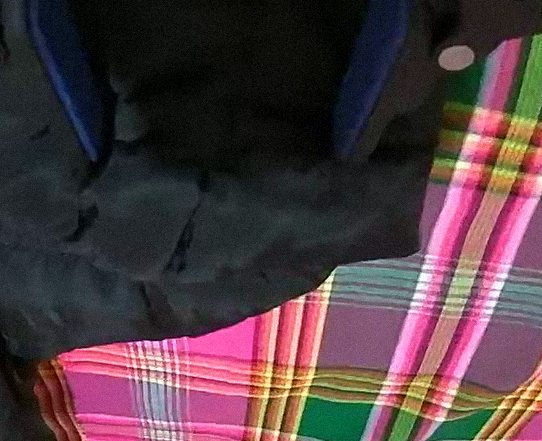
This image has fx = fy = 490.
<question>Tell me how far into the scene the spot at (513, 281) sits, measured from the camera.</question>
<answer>18.9 centimetres.</answer>
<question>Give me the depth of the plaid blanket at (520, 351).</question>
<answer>21.0 centimetres.</answer>
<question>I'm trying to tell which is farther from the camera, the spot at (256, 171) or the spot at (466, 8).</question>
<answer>The spot at (256, 171).</answer>
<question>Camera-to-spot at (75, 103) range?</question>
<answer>9.1 centimetres.</answer>
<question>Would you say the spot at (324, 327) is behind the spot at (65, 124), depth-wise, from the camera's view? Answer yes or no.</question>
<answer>Yes.</answer>
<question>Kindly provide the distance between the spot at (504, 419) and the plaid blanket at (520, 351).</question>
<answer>6.0 centimetres.</answer>
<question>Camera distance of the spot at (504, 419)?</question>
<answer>24.2 centimetres.</answer>
